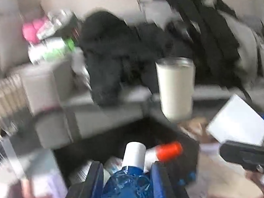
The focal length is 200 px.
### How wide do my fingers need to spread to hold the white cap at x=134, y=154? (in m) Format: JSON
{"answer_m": 0.013}

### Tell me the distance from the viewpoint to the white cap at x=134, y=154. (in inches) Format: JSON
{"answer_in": 4.9}

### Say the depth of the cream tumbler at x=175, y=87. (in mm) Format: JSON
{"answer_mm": 432}

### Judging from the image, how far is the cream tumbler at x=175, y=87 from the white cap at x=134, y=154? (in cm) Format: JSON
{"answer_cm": 33.4}

